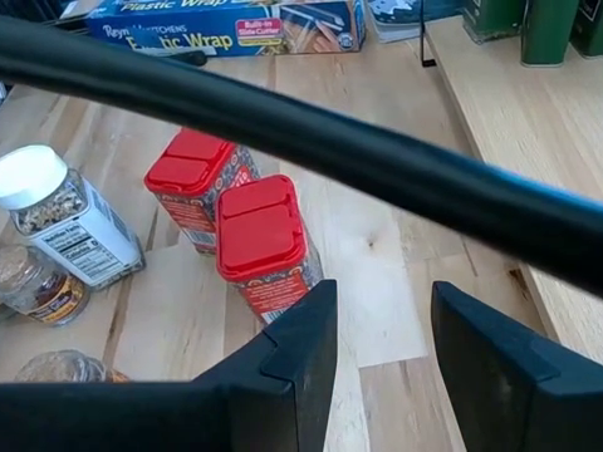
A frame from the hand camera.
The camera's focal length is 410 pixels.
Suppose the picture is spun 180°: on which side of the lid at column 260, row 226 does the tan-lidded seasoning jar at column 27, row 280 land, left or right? Right.
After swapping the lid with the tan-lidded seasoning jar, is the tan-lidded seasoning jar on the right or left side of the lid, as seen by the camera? Right.
